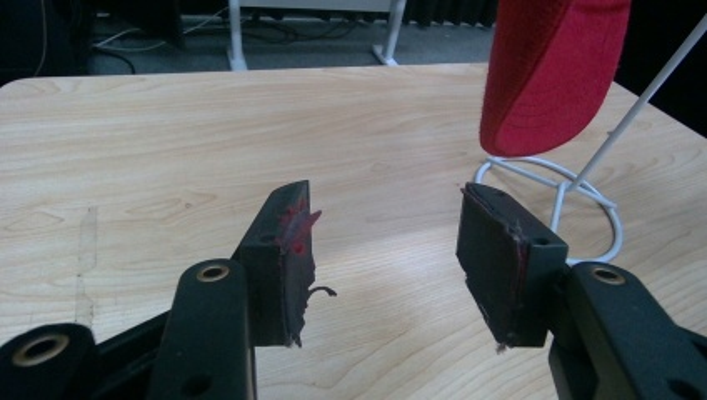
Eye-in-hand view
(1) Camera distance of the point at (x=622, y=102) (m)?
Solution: 0.538
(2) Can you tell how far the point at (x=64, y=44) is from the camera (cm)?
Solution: 111.1
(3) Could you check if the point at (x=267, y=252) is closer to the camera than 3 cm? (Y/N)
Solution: N
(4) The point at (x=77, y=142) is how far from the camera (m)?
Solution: 0.298
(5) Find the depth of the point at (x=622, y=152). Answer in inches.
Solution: 17.0
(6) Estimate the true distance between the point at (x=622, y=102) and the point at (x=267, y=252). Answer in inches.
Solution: 25.4
